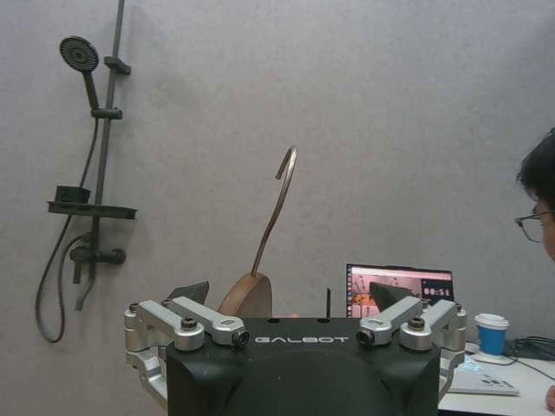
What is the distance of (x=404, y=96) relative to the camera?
128.1 cm

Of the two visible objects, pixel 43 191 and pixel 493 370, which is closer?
pixel 493 370

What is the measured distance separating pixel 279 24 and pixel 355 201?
0.745 metres

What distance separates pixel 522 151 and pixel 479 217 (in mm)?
285

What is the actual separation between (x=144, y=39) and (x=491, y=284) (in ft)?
5.280

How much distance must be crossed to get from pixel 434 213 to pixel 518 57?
0.675m

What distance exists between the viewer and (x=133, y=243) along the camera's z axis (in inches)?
50.35

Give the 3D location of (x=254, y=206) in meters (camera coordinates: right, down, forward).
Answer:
(-0.073, -0.012, 1.273)

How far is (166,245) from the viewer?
1.274 m

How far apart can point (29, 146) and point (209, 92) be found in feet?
2.407

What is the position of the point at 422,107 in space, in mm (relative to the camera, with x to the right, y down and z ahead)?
(560, -388, 1276)

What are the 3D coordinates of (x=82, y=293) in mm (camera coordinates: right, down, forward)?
(-678, 296, 1196)

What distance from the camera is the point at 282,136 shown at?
1286mm

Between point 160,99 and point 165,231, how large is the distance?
1.684ft

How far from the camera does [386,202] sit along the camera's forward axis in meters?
1.258

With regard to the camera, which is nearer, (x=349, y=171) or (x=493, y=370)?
(x=493, y=370)

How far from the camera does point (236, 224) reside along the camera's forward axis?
4.172 ft

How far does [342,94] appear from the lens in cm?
128.9

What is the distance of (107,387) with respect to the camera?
1.247 metres

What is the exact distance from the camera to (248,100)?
1.299 m
